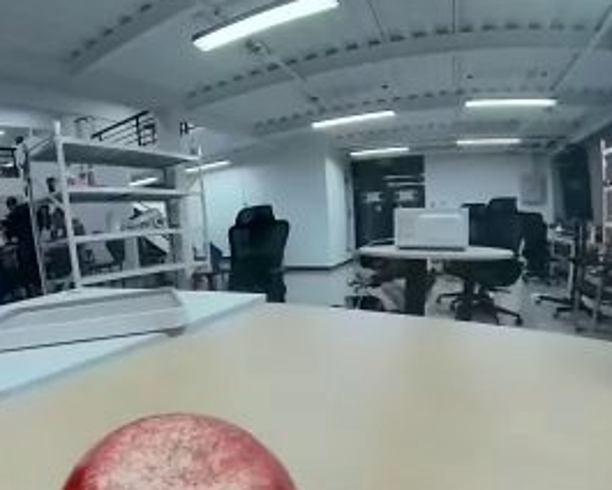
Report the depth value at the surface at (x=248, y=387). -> It's about 0.32 meters away.
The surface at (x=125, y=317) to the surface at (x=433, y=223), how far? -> That's roughly 2.12 meters.
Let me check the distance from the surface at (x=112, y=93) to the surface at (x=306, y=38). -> Just about 2.16 meters.
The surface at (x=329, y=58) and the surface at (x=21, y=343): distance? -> About 4.43 meters apart.
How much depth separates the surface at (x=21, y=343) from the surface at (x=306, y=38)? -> Depth difference is 3.31 meters.
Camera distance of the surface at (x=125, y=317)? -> It's roughly 0.46 meters from the lens.
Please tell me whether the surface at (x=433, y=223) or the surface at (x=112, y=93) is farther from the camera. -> The surface at (x=112, y=93) is the farther one.
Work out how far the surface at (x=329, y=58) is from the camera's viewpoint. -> Close to 4.14 meters.
